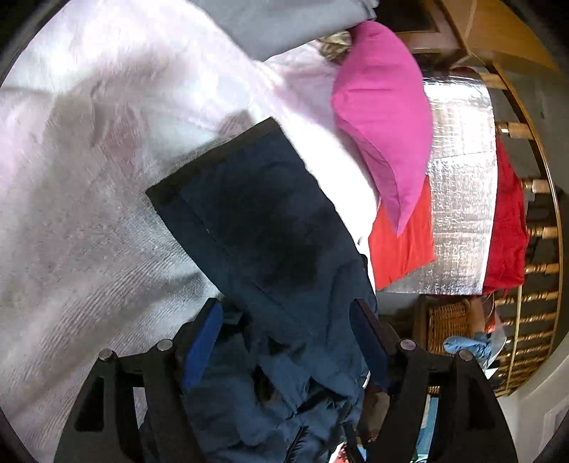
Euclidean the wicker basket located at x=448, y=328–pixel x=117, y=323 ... 109.5 centimetres
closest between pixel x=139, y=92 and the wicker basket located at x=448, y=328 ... Pixel x=139, y=92
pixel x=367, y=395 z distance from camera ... 84.0 centimetres
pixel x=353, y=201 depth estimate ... 39.4 centimetres
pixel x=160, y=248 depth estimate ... 11.7 centimetres
